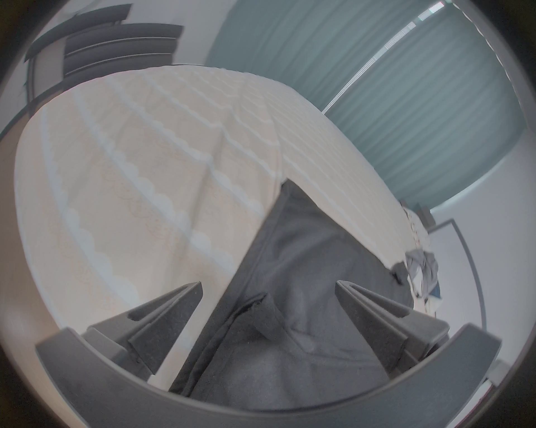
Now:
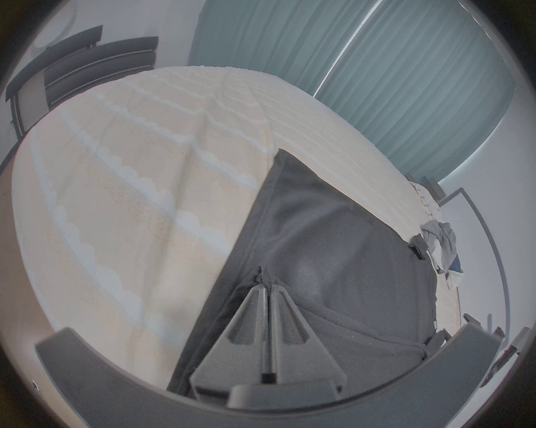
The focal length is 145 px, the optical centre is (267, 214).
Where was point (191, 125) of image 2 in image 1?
[208, 141]
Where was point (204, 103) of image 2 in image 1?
[221, 115]
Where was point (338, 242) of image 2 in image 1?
[325, 270]
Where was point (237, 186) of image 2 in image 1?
[245, 212]
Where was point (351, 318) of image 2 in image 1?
[327, 335]
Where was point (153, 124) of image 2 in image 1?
[170, 132]
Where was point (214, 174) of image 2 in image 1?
[226, 198]
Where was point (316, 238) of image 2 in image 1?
[307, 266]
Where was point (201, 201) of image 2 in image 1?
[214, 224]
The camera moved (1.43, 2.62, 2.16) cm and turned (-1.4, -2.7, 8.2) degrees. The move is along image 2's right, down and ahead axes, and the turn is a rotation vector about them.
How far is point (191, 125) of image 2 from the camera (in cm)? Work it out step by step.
In image 1: (208, 141)
Lens distortion: too large to triangulate
Depth ≈ 17.3 cm
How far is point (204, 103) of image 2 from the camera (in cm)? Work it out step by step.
In image 1: (221, 115)
Lens distortion: too large to triangulate
Depth ≈ 21.9 cm
